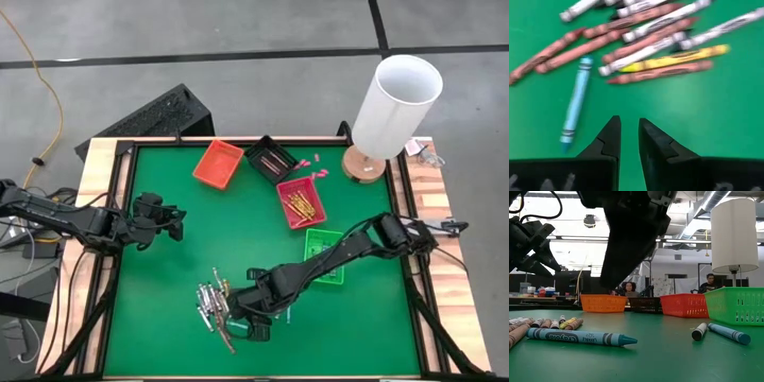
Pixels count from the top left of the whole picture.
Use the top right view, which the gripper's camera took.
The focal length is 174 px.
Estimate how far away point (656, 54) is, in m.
0.157
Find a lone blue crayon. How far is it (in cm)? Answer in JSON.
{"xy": [575, 101], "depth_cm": 15.4}
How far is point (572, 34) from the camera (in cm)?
15.6
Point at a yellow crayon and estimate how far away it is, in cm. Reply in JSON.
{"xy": [673, 59], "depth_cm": 15.1}
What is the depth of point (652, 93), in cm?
15.7
